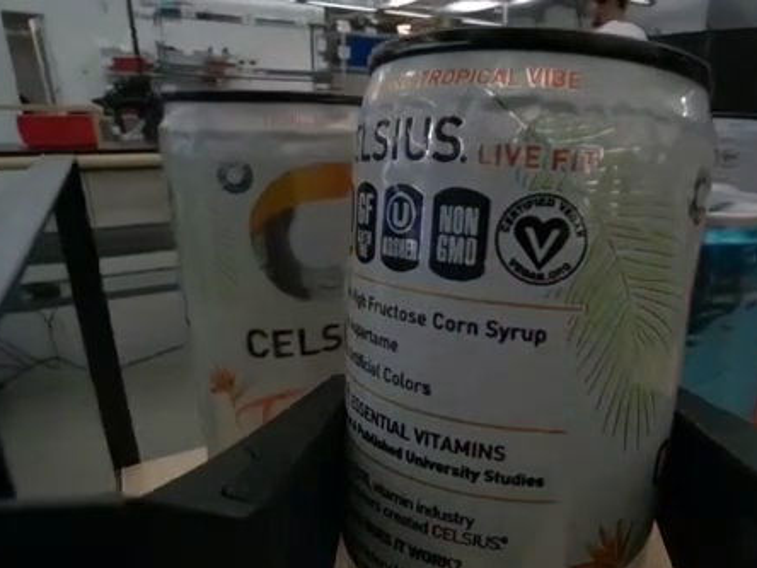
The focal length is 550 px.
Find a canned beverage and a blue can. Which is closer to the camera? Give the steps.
Canned beverage: pixel (534, 156), depth ≈ 6.5 cm
Blue can: pixel (747, 249), depth ≈ 12.8 cm
Depths: 6.5 < 12.8
Closer: canned beverage
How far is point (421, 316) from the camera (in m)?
0.072
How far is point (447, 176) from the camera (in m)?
0.068
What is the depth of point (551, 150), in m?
0.065
